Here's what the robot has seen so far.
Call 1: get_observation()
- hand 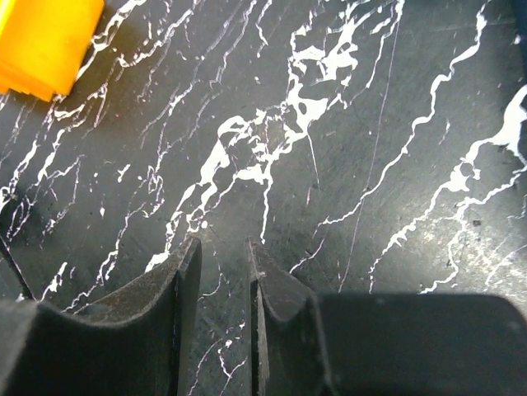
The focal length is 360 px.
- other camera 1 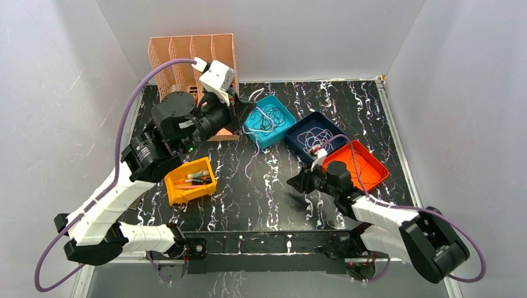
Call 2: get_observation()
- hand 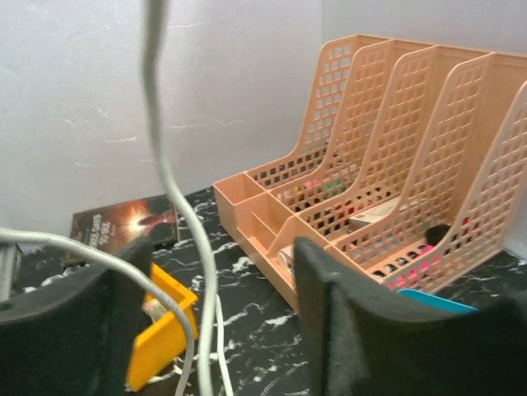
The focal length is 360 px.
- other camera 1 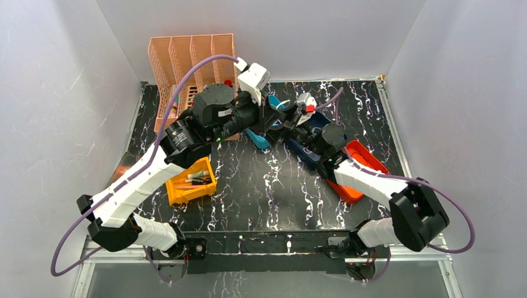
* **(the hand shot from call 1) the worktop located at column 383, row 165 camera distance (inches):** 7.5
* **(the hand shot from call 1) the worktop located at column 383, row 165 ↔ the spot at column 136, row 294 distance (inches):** 5.8
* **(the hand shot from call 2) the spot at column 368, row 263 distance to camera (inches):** 21.2
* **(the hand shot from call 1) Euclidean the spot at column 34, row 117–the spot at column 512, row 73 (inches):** 15.4
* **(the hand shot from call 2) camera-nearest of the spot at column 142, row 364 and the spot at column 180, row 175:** spot at column 142, row 364
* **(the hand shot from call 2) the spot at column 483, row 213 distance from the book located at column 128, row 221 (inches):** 23.1
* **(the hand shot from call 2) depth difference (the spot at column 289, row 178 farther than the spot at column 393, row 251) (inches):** 5.8
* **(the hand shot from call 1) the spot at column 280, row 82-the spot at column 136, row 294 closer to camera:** spot at column 136, row 294
